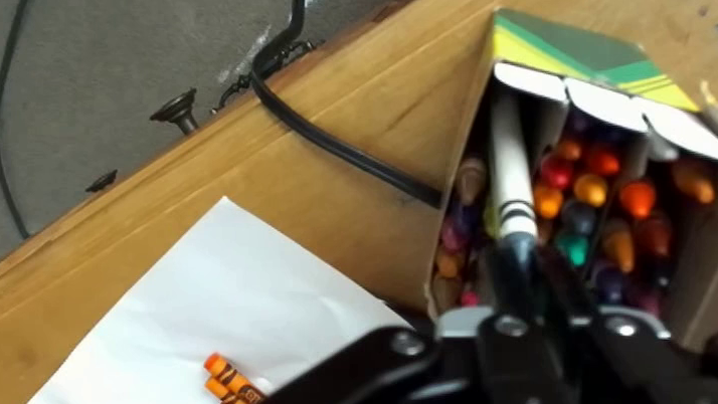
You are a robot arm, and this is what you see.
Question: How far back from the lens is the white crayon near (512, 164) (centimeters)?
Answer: The camera is 18.6 centimeters from the white crayon near (512, 164).

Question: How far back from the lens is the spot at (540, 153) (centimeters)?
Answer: The camera is 18.7 centimeters from the spot at (540, 153).

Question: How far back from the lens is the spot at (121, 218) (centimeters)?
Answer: The camera is 33.8 centimeters from the spot at (121, 218).

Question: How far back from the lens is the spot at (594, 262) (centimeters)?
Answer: The camera is 18.2 centimeters from the spot at (594, 262).

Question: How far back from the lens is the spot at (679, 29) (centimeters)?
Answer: The camera is 26.0 centimeters from the spot at (679, 29).

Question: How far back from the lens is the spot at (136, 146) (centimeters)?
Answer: The camera is 117.6 centimeters from the spot at (136, 146).

